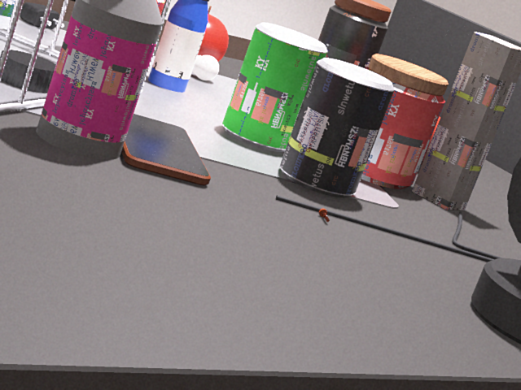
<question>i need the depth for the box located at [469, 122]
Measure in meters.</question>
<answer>1.20 m</answer>
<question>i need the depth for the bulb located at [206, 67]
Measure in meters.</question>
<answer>1.40 m</answer>
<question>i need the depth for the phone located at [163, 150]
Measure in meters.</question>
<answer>1.02 m</answer>
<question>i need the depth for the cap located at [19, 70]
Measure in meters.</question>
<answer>1.09 m</answer>
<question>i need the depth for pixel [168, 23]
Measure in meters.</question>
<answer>1.30 m</answer>
